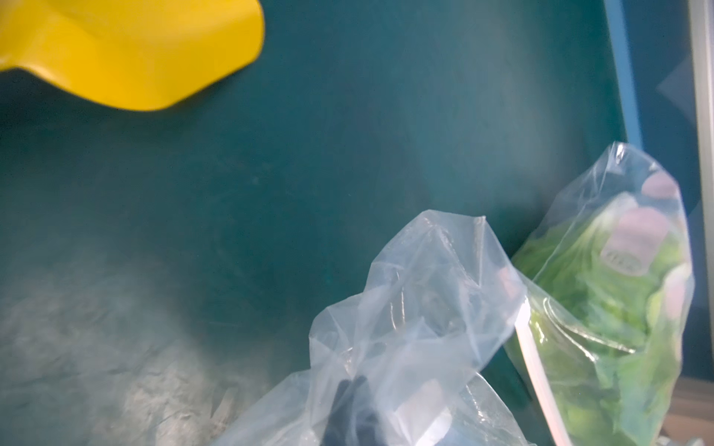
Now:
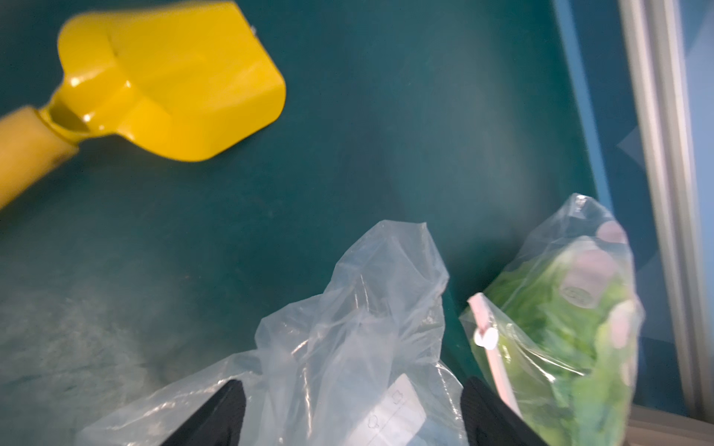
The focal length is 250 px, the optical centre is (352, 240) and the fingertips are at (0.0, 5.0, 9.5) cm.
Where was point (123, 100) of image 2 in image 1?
[26, 18]
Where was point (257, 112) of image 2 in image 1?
[228, 48]
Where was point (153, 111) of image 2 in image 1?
[70, 33]
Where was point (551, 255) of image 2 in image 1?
[587, 217]
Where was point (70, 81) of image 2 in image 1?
out of view
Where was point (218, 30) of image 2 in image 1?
out of view
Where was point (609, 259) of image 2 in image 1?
[659, 218]
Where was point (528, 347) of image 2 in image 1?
[568, 324]
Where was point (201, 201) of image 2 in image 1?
[166, 166]
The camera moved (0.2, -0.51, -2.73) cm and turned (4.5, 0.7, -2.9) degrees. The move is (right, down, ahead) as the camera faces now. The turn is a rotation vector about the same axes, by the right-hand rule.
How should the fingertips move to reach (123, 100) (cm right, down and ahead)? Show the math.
Match in image 1: (26, 18)
Lens distortion: small
Without the rotation = (26, 18) rotated by (-4.5, -0.7, 2.9) degrees = (50, 33)
Disparity in x = 50 - 123 = -73 px
Pixels from centre = 50 - 352 = -302 px
Depth = (focal length * move right - pixels from centre * move ahead) / disparity = (250 * 0.2 - (-302) * (-2.73)) / (-73) = (50 - 824.46) / (-73) = -774.46 / (-73) = 10.6 cm
Right of the camera: about -9.7 cm
Down from the camera: about -5.6 cm
From the fingertips = (right, down, depth) - fingertips = (-9.7, -5.6, 10.6) - (0.0, 5.0, 9.5) = (-9.7, -10.6, 1.1) cm
Between the fingers? no
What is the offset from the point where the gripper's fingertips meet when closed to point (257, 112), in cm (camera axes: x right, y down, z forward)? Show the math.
Match in image 1: (228, 48)
Lens distortion: small
Without the rotation = (228, 48) rotated by (-4.5, -0.7, 2.9) degrees = (240, 71)
Disparity in y = 71 - 112 = -41 px
Pixels from centre = 71 - 240 = -169 px
Depth = (focal length * move down - pixels from centre * move ahead) / disparity = (250 * (-0.51) - (-169) * (-2.73)) / (-41) = (-127.5 - 461.37) / (-41) = -588.87 / (-41) = 14.4 cm
Right of the camera: about -5.5 cm
Down from the camera: about -6.9 cm
From the fingertips = (right, down, depth) - fingertips = (-5.5, -6.9, 14.4) - (0.0, 5.0, 9.5) = (-5.5, -11.9, 4.9) cm
Between the fingers? no
